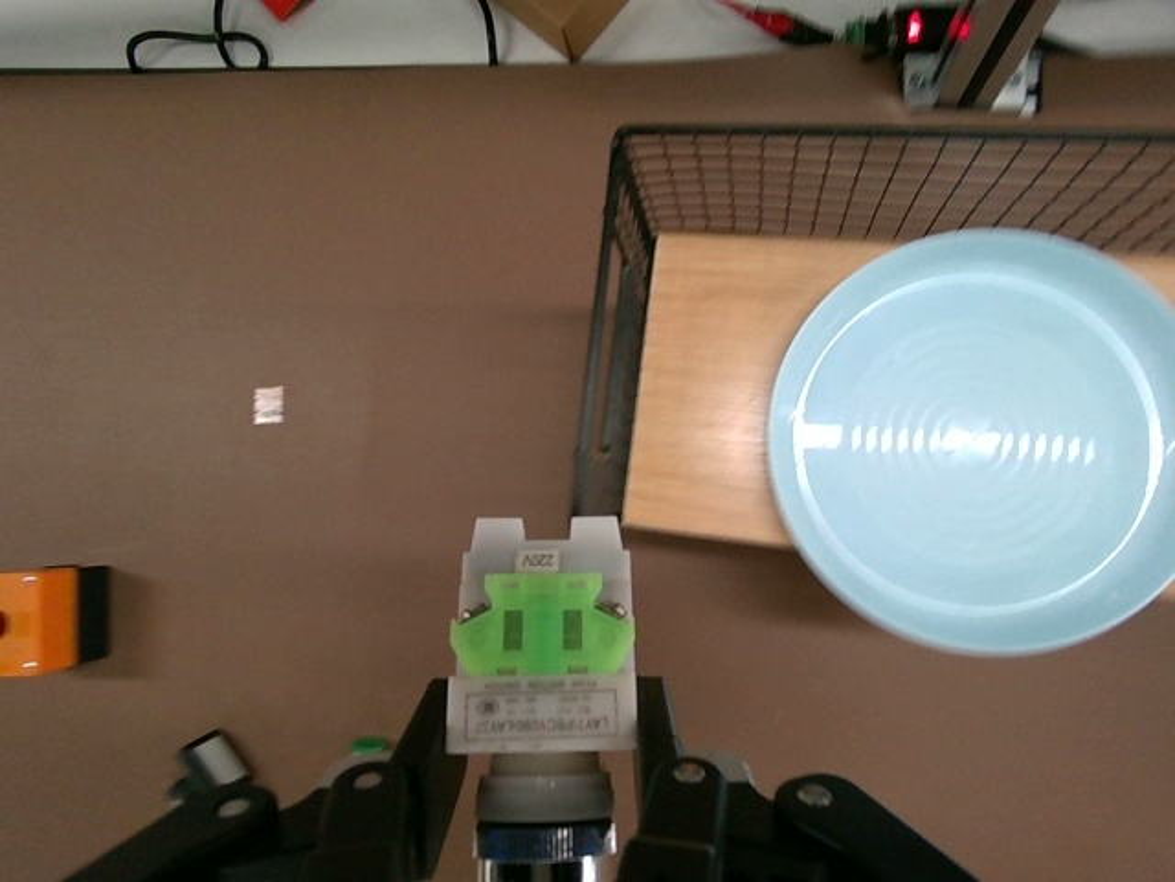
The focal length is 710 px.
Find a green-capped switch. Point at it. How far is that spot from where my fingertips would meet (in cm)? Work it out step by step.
Where the fingertips would meet: at (548, 718), depth ≈ 16.4 cm
Green-capped switch: at (544, 625), depth ≈ 14.2 cm
Ahead = object depth - fingertip depth = 14.2 - 16.4 = -2.2 cm
Right of the fingertips ≈ 0.1 cm
Down from the fingertips ≈ -2.7 cm
Straight-line distance = √(ahead² + right² + down²) = √((-2.2)² + 0.1² + (-2.7)²) = 3.5 cm
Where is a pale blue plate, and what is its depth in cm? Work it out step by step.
Location: (973, 418)
Edges: (971, 232), (971, 651)
Apparent span = 651 - 232 = 419 px
Actual span ≈ 18.2 cm
Depth = focal length × actual span / apparent span = 710 × 18.2 / 419 = 30.8 cm
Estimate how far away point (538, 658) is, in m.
0.139
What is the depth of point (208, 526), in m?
0.578
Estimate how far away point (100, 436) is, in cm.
60.4
